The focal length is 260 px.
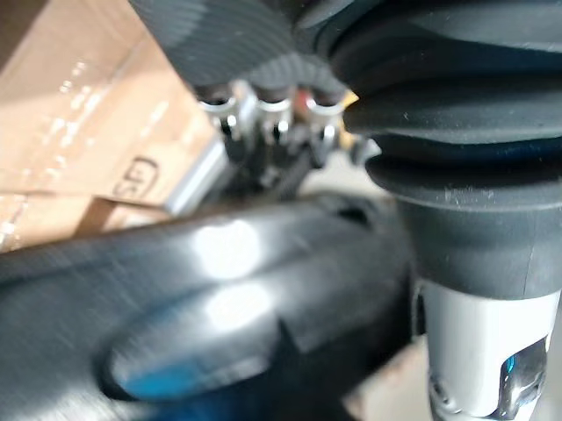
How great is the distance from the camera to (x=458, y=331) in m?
0.081

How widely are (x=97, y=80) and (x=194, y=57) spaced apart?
0.853 ft

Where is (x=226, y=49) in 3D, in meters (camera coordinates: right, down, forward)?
(-0.020, -0.054, 0.086)

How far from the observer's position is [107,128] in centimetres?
32.5

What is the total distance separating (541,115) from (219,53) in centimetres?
8.6

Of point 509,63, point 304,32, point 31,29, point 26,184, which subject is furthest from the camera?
point 26,184

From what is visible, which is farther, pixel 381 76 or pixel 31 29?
pixel 31 29

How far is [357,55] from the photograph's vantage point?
6.3 centimetres

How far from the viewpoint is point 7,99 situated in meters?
0.216

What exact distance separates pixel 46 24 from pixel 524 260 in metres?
0.322

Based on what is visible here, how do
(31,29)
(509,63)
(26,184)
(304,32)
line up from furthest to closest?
(26,184), (31,29), (304,32), (509,63)

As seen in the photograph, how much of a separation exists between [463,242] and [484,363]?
46 millimetres

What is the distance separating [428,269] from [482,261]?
1.6 centimetres

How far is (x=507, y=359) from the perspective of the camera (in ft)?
0.260

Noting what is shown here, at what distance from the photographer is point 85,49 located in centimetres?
24.1

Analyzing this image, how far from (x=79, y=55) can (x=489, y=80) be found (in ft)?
1.052

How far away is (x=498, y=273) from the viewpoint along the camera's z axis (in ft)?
0.213

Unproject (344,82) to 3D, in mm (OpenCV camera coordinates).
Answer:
(15, -37, 72)

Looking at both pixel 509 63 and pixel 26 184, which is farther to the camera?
pixel 26 184

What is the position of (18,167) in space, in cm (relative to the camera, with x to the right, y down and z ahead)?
(-27.1, -5.2, 26.6)

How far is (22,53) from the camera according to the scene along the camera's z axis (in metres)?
0.202

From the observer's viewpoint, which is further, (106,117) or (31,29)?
(106,117)

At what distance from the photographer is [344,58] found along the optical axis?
2.64 inches
